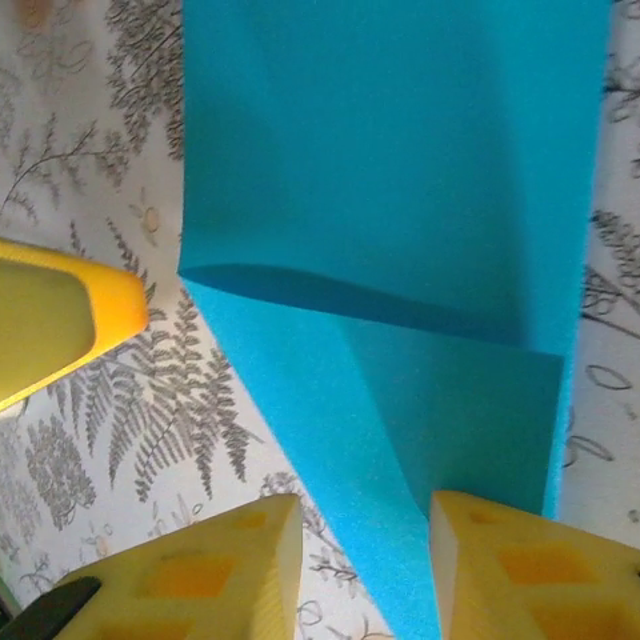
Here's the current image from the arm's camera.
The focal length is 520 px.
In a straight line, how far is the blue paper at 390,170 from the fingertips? roughly 6.4cm
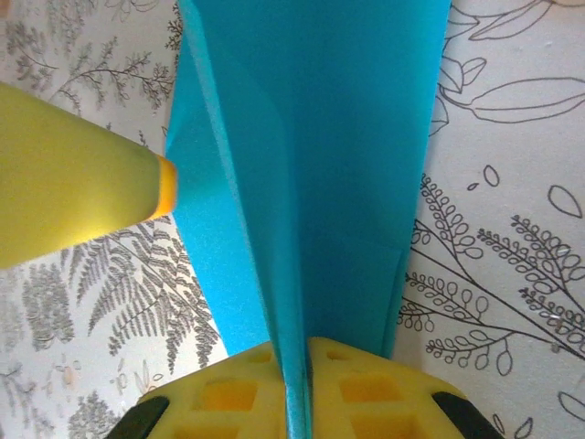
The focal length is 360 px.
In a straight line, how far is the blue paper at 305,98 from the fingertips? roughly 6.5cm
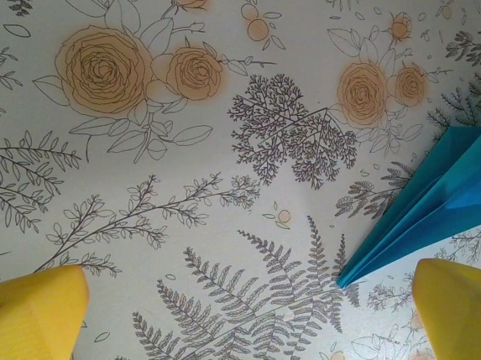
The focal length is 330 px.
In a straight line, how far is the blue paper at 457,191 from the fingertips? roughly 16.7cm
